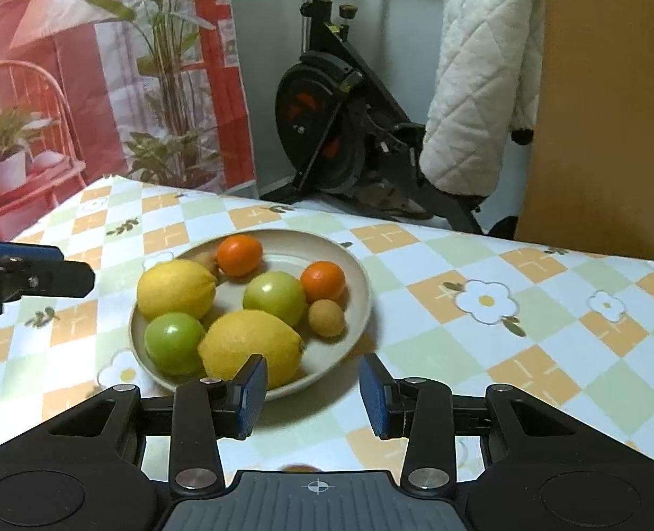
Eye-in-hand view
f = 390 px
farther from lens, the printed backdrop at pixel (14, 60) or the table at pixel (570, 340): The printed backdrop
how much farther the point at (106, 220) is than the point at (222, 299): 14.9 cm
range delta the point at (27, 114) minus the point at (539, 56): 17.1 cm
